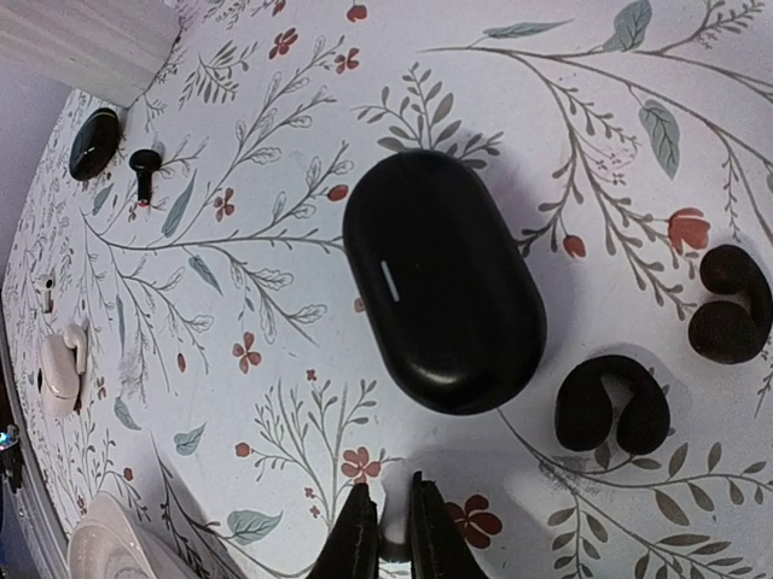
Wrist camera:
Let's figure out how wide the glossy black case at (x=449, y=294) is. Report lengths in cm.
around 3.7 cm
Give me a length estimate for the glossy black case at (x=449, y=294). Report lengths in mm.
around 63 mm
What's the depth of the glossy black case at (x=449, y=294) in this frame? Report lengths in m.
around 0.086 m
